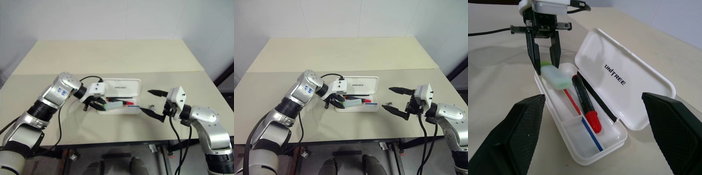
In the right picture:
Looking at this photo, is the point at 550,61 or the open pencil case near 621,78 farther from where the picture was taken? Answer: The point at 550,61
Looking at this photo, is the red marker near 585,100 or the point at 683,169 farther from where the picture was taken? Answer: The red marker near 585,100
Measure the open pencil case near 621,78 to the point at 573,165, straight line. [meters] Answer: 0.159m
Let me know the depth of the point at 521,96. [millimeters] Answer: 253mm
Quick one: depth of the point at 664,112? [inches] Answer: 3.0in
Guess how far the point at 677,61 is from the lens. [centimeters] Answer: 48.3cm
